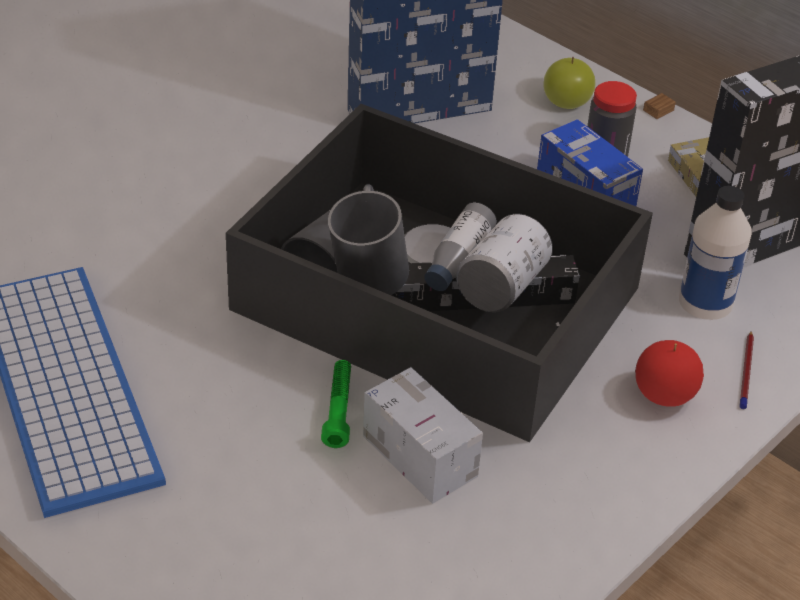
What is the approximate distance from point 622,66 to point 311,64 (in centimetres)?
49.4

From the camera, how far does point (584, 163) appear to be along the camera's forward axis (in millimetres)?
1976

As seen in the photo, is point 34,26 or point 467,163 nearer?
point 467,163

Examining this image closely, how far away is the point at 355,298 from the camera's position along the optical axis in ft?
5.71

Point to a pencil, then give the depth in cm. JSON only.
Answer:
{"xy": [746, 371], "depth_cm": 181.8}

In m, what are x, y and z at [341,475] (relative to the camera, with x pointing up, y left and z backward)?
(-0.188, 0.063, -1.687)

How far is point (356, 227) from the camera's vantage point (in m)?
1.82

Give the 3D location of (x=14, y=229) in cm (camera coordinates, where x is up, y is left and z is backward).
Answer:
(8.8, 48.1, -196.1)

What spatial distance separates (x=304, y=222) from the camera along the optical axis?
76.51 inches

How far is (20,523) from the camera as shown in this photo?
5.319ft

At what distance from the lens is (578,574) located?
5.258 ft

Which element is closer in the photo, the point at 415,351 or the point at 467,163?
the point at 415,351

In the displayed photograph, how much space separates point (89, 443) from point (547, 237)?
570 mm

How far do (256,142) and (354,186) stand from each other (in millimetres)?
167

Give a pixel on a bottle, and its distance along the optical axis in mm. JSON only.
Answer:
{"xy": [459, 244], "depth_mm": 1835}

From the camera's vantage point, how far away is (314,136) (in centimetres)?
212.9

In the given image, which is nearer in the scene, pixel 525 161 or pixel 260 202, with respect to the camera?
pixel 260 202

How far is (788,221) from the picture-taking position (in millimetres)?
1951

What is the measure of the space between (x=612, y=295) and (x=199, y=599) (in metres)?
0.60
